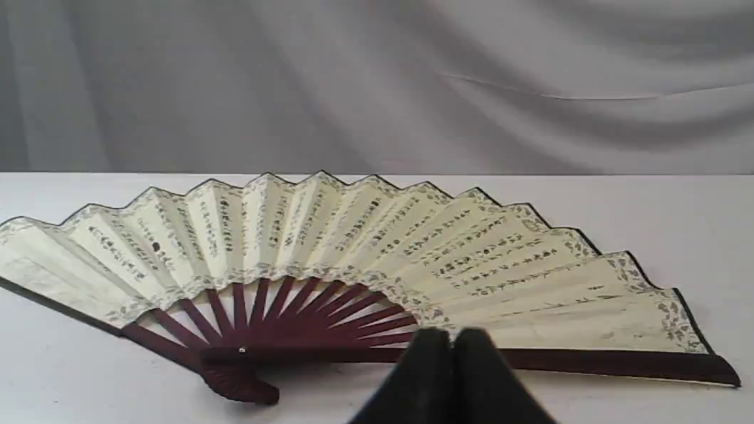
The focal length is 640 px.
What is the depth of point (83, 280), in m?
0.508
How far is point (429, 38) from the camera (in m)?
1.367
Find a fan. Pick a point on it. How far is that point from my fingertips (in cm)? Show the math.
Where the fingertips would meet: at (449, 376), depth ≈ 12.1 cm
Fan: at (256, 274), depth ≈ 51.3 cm
Forward = object depth − fingertip depth = 51.3 − 12.1 = 39.2 cm
Right of the fingertips ≈ -15.4 cm
Down from the fingertips ≈ 1.4 cm
Straight-line distance = √(forward² + right² + down²) = √(39.2² + (-15.4)² + 1.4²) = 42.1 cm
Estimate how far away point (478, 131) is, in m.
1.464
